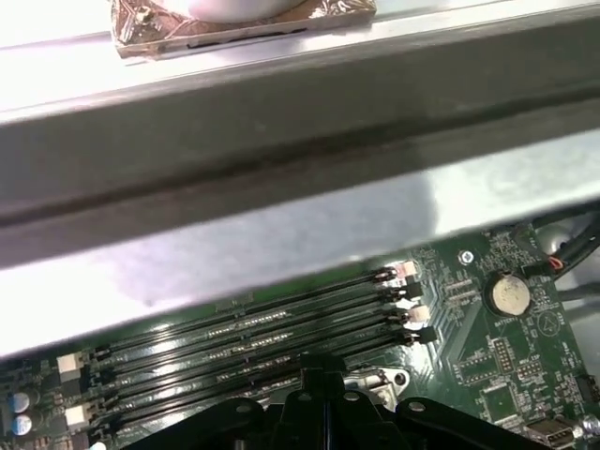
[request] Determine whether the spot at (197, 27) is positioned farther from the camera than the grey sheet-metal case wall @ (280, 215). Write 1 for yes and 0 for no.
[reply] 1
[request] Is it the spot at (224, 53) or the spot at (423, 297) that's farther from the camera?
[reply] The spot at (224, 53) is the more distant one.
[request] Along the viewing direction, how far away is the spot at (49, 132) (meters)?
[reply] It's 0.030 m away.
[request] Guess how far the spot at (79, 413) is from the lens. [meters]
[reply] I'd estimate 0.147 m.
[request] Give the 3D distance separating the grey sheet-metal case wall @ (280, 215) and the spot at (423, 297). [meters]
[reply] Estimated: 0.154 m.
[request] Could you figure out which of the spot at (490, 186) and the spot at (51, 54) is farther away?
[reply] The spot at (51, 54), by depth.
